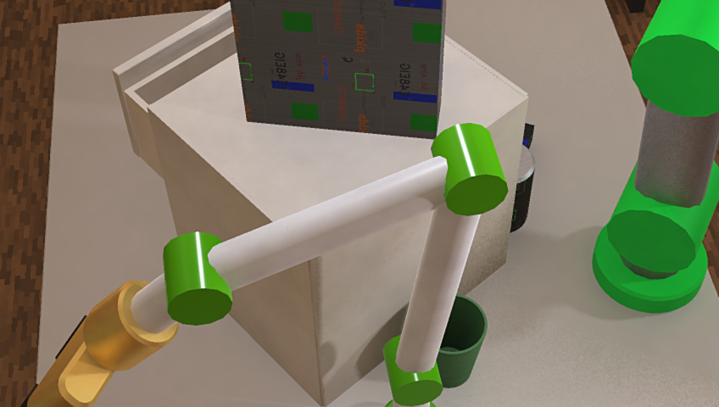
the spot at column 108, row 190 depth estimate - 1.56 metres.
straight-line distance the spot at column 108, row 190 to the spot at column 371, row 137 - 0.51 metres.
the spot at column 287, row 371 depth value - 1.37 metres.
the spot at column 681, row 181 distance from lens - 1.27 metres.
